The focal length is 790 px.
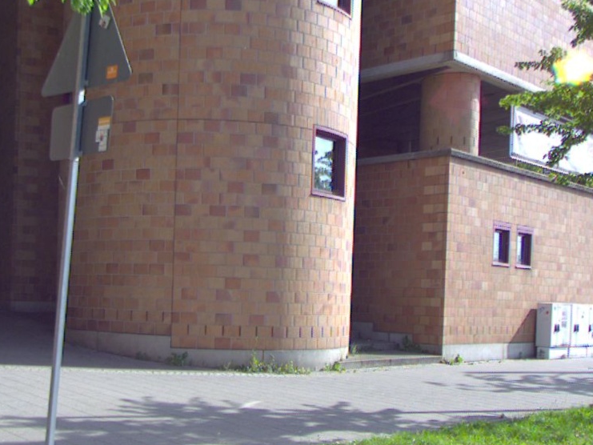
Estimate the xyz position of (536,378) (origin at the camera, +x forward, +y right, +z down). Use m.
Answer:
(15.22, 4.31, 2.76)

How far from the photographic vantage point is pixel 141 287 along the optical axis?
13.6 metres

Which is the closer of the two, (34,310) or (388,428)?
(388,428)

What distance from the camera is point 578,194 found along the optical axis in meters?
23.2

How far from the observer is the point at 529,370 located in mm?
16532

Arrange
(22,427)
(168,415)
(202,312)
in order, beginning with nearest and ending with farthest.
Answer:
1. (22,427)
2. (168,415)
3. (202,312)

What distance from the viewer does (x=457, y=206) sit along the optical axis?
1837 centimetres

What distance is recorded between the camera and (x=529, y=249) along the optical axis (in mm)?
21299

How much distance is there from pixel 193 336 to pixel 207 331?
259 millimetres

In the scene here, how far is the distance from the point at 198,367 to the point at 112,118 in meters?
8.86

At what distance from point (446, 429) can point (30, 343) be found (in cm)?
792

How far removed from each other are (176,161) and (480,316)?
8826 mm

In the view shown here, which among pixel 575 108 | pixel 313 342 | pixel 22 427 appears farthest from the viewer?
pixel 313 342

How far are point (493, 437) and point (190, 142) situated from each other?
7.31m

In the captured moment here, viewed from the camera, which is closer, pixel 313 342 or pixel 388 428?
pixel 388 428

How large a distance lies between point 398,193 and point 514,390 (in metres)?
6.86

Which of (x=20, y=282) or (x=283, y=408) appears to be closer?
(x=283, y=408)

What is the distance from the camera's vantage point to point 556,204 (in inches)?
874

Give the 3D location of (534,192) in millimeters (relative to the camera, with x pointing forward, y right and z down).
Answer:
(21306, 5836, -652)

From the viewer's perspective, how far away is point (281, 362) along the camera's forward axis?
45.6 ft

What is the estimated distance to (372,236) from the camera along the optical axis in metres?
19.3

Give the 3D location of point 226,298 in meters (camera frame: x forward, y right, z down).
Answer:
(13.60, -1.20, 1.24)

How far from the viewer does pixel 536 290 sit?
21.3 m
